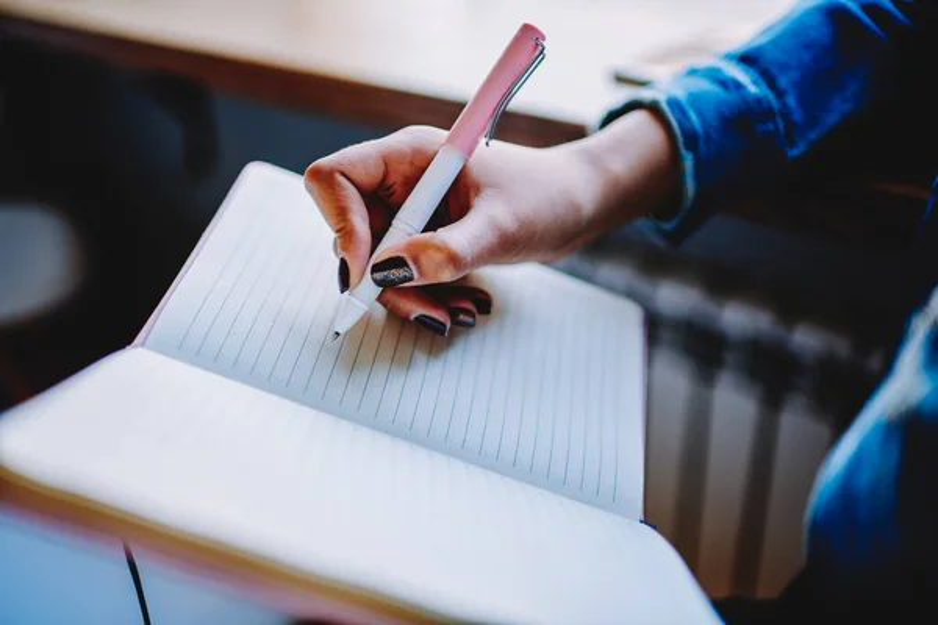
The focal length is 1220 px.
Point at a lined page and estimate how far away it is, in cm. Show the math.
Location: (408, 372)
Edge pixels: (188, 274), (643, 428)
Span in pixels = √((643 − 188)² + (428 − 274)²) = 480 px
Real span ≈ 18.9 cm
Depth = focal length × real span / span in pixels = 1220 × 18.9 / 480 = 48.0 cm
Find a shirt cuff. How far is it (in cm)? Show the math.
Location: (713, 135)
Edge pixels: (694, 227), (716, 60)
Span in pixels = √((716 − 694)² + (227 − 60)²) = 168 px
Real span ≈ 7.6 cm
Depth = focal length × real span / span in pixels = 1220 × 7.6 / 168 = 55.2 cm
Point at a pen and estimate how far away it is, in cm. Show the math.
Location: (449, 161)
Edge pixels: (333, 339), (537, 30)
Span in pixels = √((537 − 333)² + (339 − 30)²) = 370 px
Real span ≈ 14.5 cm
Depth = focal length × real span / span in pixels = 1220 × 14.5 / 370 = 47.8 cm
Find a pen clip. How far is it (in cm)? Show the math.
Location: (516, 88)
Edge pixels: (485, 142), (543, 41)
Span in pixels = √((543 − 485)² + (142 − 41)²) = 116 px
Real span ≈ 4.6 cm
Depth = focal length × real span / span in pixels = 1220 × 4.6 / 116 = 48.4 cm
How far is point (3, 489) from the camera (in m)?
0.36
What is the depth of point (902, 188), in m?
0.58
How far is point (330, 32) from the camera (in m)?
0.70
